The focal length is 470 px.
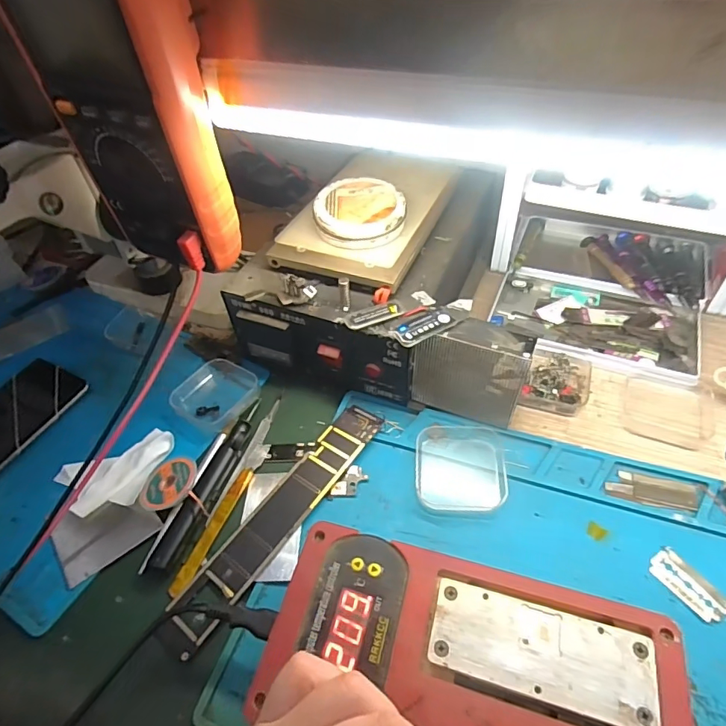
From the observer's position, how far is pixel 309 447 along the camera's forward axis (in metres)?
0.380

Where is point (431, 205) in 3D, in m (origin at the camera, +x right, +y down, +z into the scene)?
(0.059, -0.136, 0.414)

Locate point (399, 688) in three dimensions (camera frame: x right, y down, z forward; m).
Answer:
(0.016, 0.151, 0.221)

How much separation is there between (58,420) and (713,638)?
1.606ft

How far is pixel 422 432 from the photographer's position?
374 mm

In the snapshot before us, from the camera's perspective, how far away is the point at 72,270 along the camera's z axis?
1.766 feet

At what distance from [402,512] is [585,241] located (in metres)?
0.371

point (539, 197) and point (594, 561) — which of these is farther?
point (539, 197)

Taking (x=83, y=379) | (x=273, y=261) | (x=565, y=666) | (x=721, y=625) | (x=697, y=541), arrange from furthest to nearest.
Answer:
(x=83, y=379) → (x=273, y=261) → (x=697, y=541) → (x=721, y=625) → (x=565, y=666)

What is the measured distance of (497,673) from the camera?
0.729 feet

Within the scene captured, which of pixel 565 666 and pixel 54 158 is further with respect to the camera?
pixel 54 158

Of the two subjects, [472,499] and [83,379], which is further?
[83,379]

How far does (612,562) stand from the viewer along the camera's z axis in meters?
0.310

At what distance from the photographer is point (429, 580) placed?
10.06 inches

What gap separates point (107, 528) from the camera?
0.342 meters

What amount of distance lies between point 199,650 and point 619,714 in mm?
226

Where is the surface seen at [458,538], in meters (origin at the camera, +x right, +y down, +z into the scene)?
(0.064, 0.120, 0.324)

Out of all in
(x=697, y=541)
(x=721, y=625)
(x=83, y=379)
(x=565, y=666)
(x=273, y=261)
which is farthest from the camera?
(x=83, y=379)

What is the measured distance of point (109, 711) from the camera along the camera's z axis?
0.263 m

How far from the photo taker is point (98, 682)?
0.265 metres

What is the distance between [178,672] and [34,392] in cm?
27.5

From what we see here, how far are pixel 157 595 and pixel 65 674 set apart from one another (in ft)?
0.202

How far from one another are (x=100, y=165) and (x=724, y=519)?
452mm
